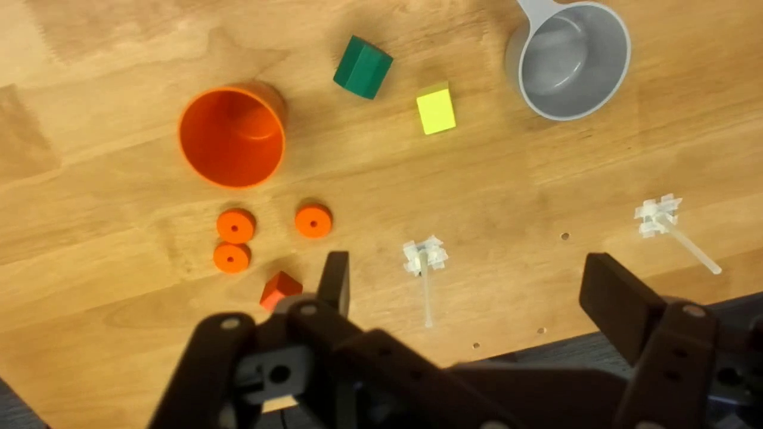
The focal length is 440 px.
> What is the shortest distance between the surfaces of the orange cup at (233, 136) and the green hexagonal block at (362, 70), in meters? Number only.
0.04
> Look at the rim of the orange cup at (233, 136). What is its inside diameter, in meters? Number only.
0.07
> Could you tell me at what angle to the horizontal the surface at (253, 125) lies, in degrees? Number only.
2
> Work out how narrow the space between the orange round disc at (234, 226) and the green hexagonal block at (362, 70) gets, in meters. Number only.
0.16
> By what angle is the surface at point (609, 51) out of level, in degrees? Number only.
85
